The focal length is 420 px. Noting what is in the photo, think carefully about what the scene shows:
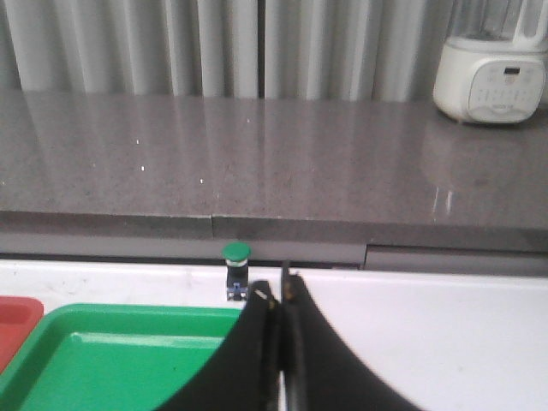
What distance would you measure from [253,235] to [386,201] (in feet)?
0.688

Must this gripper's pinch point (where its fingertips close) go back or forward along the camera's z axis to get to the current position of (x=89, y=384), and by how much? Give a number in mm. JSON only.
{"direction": "forward", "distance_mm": 347}

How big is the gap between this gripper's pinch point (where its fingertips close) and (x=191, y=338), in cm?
44.1

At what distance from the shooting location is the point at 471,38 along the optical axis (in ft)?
2.997

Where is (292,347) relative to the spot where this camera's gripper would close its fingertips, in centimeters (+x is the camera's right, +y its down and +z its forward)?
(0.1, -0.3, -3.5)

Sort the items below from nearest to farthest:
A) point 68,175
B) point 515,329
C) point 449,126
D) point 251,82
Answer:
point 515,329 → point 68,175 → point 449,126 → point 251,82

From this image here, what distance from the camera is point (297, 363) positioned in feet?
0.245

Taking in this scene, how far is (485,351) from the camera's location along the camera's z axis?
513mm

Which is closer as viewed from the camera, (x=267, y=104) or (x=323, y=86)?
(x=267, y=104)

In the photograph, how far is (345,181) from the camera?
0.702m

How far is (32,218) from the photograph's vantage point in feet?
2.006

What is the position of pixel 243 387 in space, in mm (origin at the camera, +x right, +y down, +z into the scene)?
(-4, 30, 67)

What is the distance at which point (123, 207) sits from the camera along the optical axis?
0.617 meters

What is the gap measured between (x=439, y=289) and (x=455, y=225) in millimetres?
97

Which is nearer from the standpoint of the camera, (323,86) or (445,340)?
(445,340)

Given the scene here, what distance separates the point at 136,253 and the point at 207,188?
14.7 cm

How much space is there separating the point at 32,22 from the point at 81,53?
13.7cm

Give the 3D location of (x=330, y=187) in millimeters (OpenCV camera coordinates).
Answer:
(95, -12, 682)

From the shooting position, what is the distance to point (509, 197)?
2.175ft

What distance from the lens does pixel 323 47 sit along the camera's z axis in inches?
43.94

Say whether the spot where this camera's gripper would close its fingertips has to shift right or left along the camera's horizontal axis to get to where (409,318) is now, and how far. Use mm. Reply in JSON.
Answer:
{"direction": "right", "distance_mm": 179}

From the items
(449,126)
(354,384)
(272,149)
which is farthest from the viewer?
(449,126)

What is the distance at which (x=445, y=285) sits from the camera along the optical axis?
2.027ft

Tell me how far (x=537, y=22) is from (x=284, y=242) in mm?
696

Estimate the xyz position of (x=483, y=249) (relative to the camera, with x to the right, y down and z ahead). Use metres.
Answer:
(0.309, 0.079, 0.620)

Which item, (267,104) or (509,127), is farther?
(267,104)

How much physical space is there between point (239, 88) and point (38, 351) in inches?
34.06
